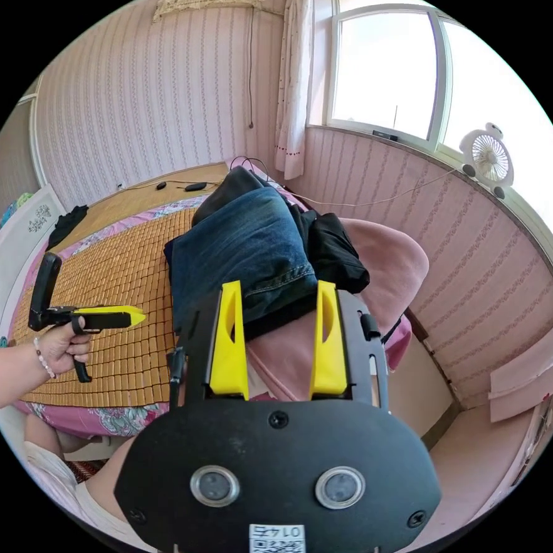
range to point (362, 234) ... 29.5 centimeters
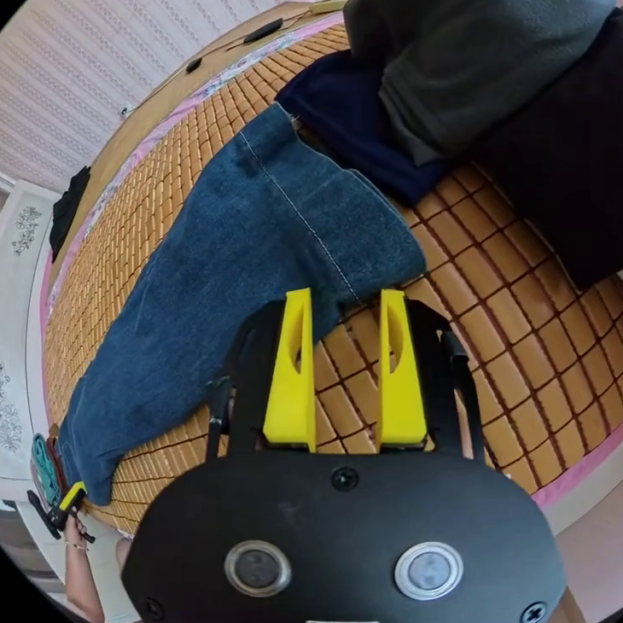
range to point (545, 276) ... 13.4 centimeters
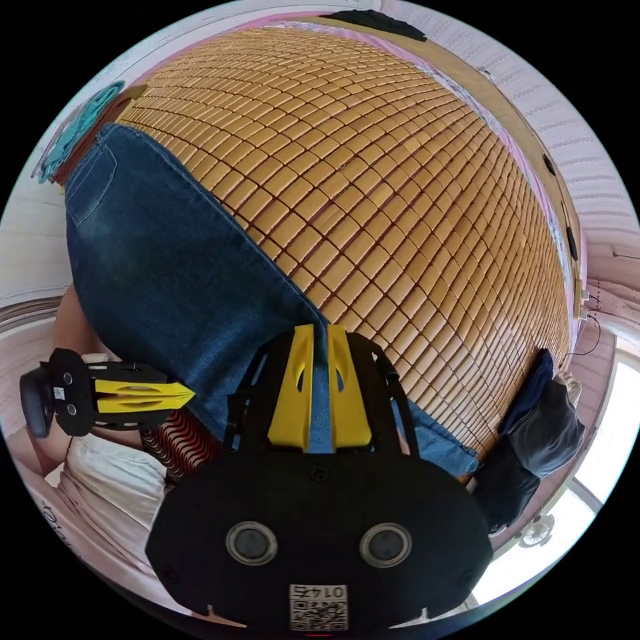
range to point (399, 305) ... 28.0 centimeters
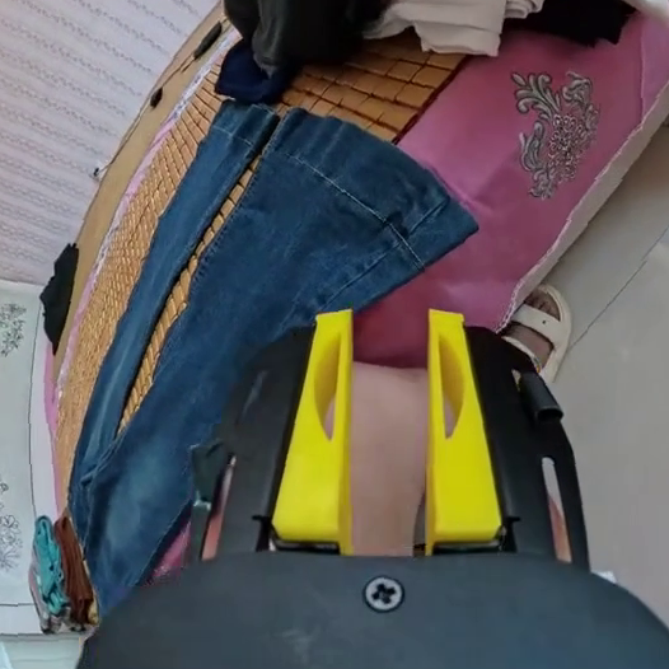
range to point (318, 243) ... 33.2 centimeters
